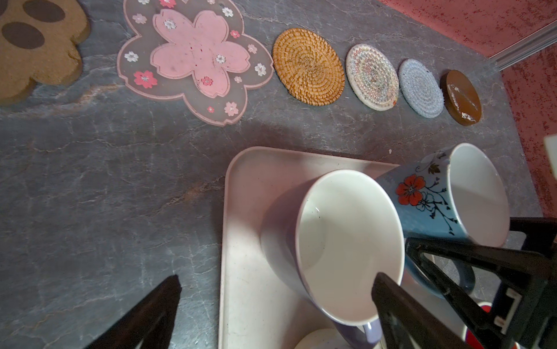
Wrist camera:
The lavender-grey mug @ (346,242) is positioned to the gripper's right.
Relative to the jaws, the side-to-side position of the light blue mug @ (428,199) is 12.8 centimetres to the right.
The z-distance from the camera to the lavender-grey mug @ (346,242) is 18.1 centimetres.
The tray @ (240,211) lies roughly 10.0 centimetres from the fingertips.
